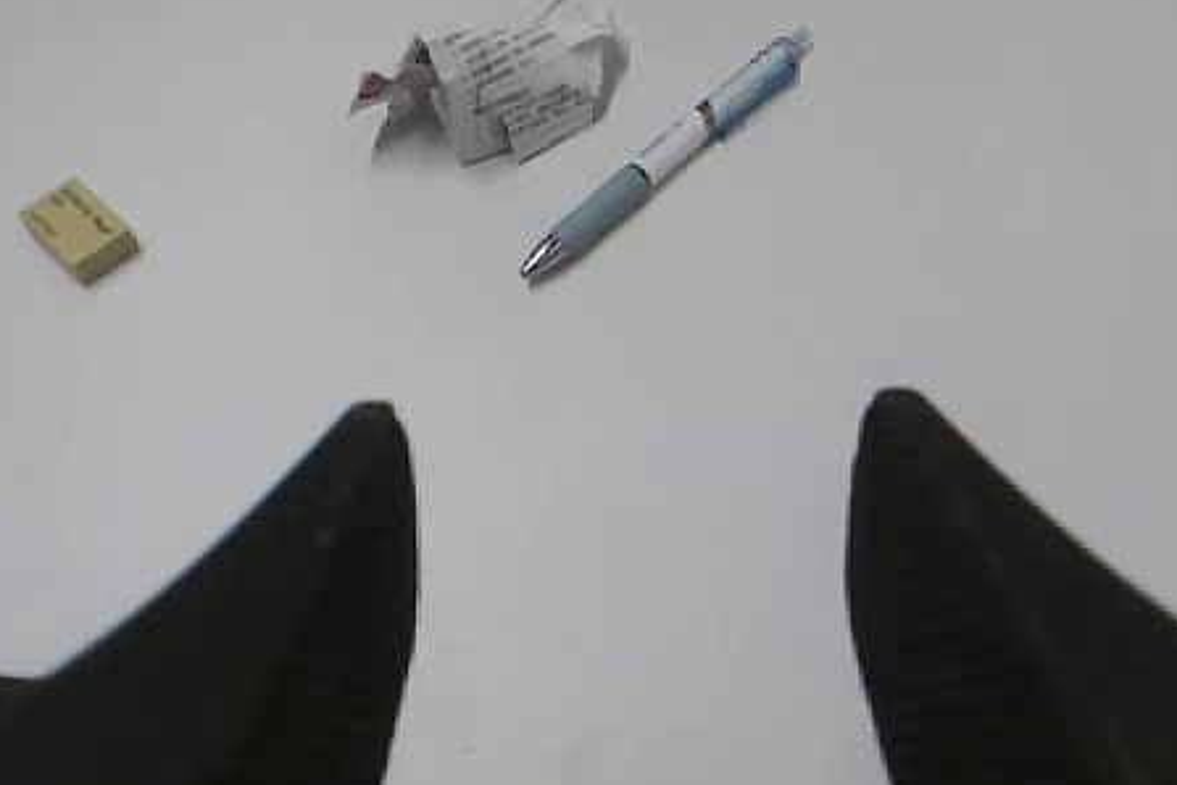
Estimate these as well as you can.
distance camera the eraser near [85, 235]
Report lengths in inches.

15.9 in.

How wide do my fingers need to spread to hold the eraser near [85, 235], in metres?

About 0.020 m, judging by the image.

